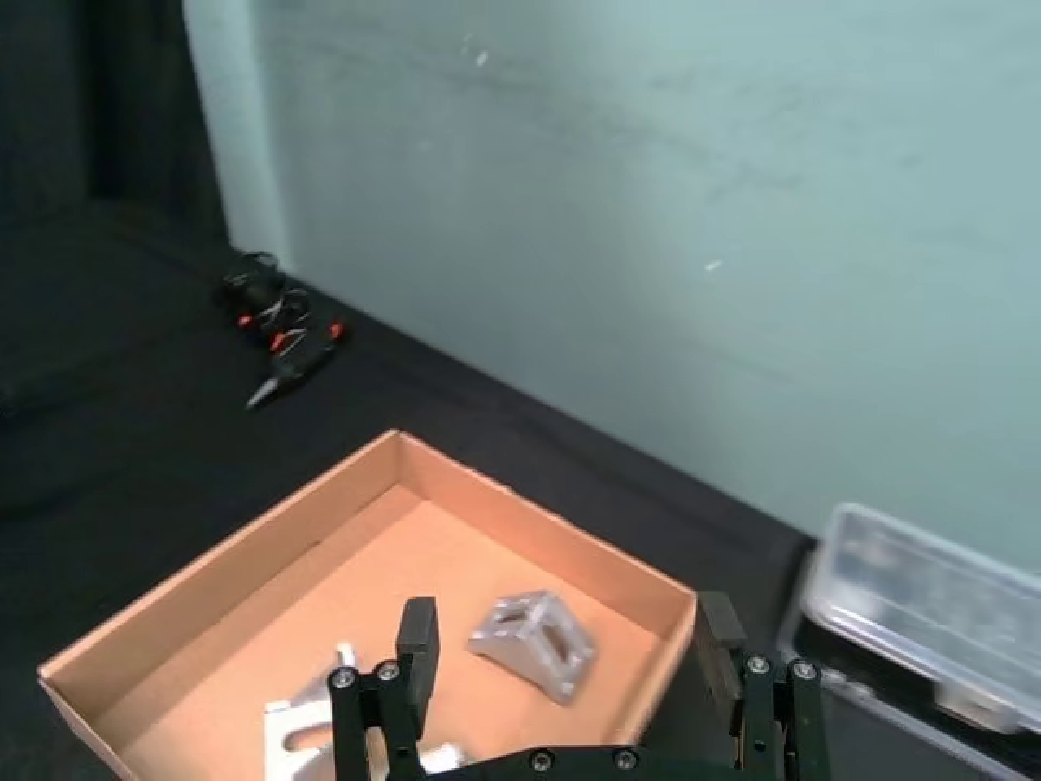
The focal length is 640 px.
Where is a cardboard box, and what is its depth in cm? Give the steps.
Pixel: (165, 690)
Opposite edges: (102, 626), (659, 574)
Apparent size = √((659 − 102)² + (626 − 574)²) = 559 px
Actual size ≈ 25.0 cm
Depth = focal length × actual size ÷ apparent size = 640 × 25.0 ÷ 559 = 28.6 cm
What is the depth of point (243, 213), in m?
1.03
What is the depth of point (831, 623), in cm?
30.2
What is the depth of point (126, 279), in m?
0.57
